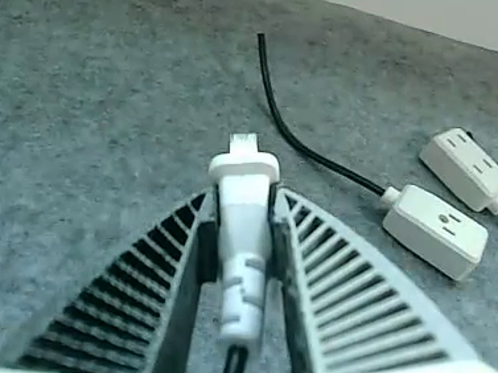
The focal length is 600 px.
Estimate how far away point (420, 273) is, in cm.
31.3
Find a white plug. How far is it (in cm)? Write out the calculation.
Pixel: (437, 233)
Edge pixels: (415, 252), (447, 203)
Apparent span = √((447 − 415)² + (252 − 203)²) = 59 px
True span ≈ 3.3 cm
Depth = focal length × true span / apparent span = 600 × 3.3 / 59 = 33.6 cm
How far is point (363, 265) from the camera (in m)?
0.101
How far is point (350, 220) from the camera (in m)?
0.326
